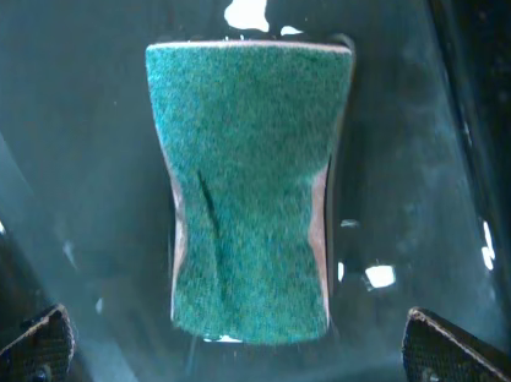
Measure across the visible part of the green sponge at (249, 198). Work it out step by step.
Actual size ≈ 9.0 cm
Edge pixels: (249, 42), (249, 342)
Size in pixels = 342 - 42 = 300 px
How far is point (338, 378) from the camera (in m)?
0.17
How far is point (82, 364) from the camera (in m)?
0.17
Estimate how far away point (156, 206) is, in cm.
14.8
